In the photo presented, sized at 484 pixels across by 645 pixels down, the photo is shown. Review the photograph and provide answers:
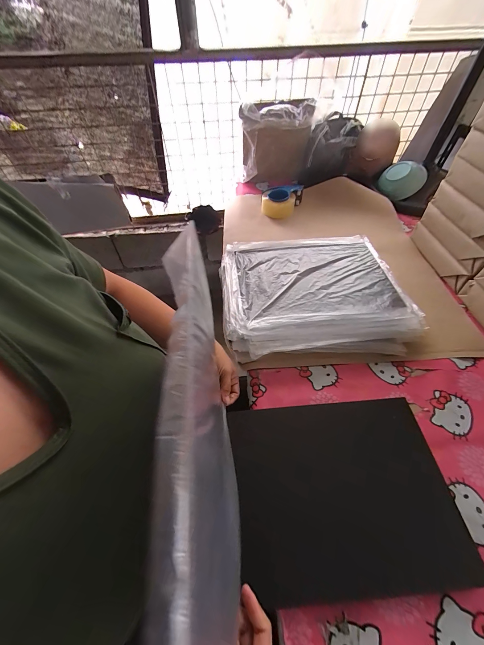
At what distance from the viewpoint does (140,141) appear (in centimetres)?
103.1

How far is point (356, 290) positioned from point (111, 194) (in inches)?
42.91

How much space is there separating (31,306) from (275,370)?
445mm

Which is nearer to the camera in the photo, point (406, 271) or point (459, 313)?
point (459, 313)

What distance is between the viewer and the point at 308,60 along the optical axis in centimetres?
82.9

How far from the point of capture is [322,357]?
0.556m

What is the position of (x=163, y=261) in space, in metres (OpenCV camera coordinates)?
(-0.422, -0.329, 1.348)

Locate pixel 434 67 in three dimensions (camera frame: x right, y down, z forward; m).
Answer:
(0.709, -0.942, 0.926)

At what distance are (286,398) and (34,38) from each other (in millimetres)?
1356

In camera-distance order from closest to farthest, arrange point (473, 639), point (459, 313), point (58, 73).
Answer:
1. point (473, 639)
2. point (459, 313)
3. point (58, 73)

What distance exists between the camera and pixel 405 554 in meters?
0.358

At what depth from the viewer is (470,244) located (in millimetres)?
624

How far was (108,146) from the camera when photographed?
102.1cm

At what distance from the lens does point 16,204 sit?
0.220 m

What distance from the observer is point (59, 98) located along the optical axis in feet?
2.961

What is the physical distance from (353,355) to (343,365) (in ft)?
0.110

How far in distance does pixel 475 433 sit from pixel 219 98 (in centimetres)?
121.7

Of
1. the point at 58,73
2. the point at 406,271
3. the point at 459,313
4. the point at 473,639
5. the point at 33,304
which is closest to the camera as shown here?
the point at 33,304

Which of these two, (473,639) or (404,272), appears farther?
(404,272)

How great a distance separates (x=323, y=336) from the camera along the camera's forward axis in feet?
1.800

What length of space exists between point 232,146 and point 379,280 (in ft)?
2.663

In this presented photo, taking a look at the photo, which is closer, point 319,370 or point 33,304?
point 33,304

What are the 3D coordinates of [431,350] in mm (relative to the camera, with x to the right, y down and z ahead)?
(424, 62, 562)
